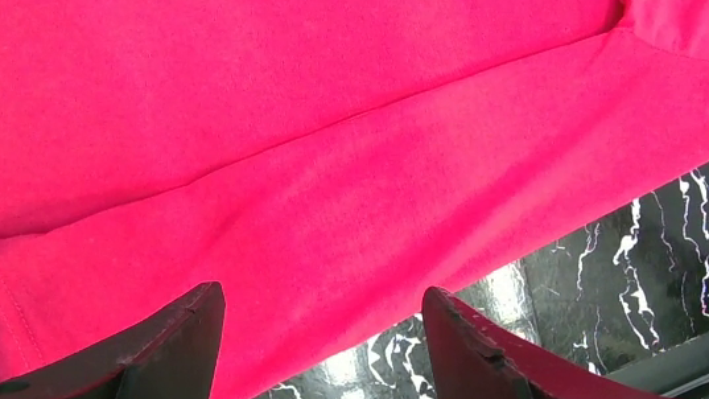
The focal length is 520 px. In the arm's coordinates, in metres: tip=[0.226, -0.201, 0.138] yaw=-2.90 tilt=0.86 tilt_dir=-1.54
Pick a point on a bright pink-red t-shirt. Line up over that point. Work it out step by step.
Bright pink-red t-shirt: pixel (332, 115)
Spot straight below the gripper: (268, 263)
Error right in the image ≈ 0.034 m
Error up in the image ≈ 0.078 m
Image right, in the arm's axes = (cos(yaw), sin(yaw)) = (cos(-2.90), sin(-2.90)) = (-0.971, -0.239)
Image up, in the arm's axes = (-sin(yaw), cos(yaw)) = (0.239, -0.971)
Move = error right · image right + error up · image up = 0.034 · (-0.971, -0.239) + 0.078 · (0.239, -0.971) = (-0.014, -0.084) m
Target = tip + move = (0.226, -0.201) + (-0.014, -0.084) = (0.212, -0.285) m
Distance to move = √((-0.014)² + (-0.084)²) = 0.085 m
Lined up before the move (within 0.02 m)? 0.085 ≥ 0.02, so no
